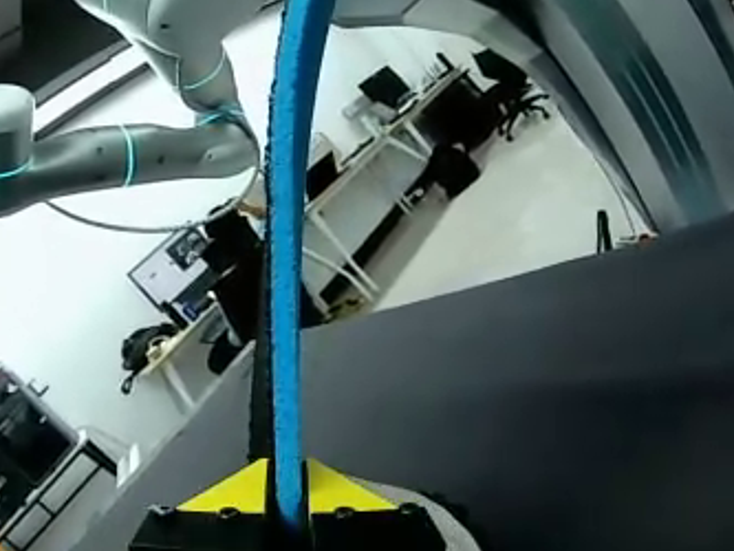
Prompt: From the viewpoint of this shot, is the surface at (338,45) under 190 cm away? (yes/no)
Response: No.

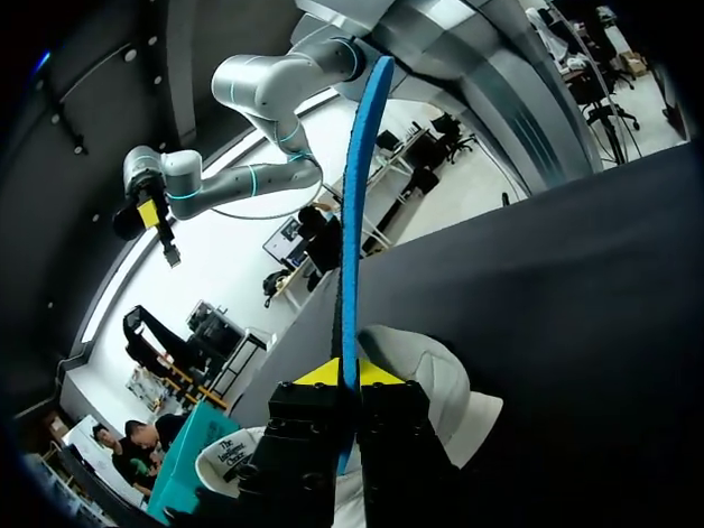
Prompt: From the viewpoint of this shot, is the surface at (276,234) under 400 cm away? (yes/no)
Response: Yes.

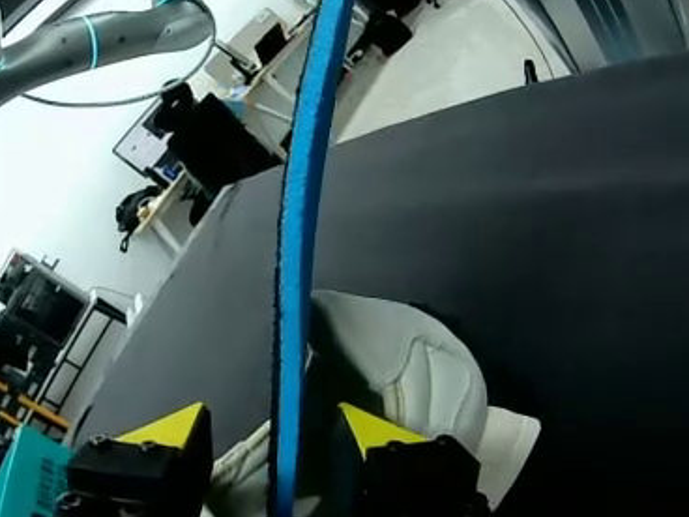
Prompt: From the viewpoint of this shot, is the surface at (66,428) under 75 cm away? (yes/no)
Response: No.

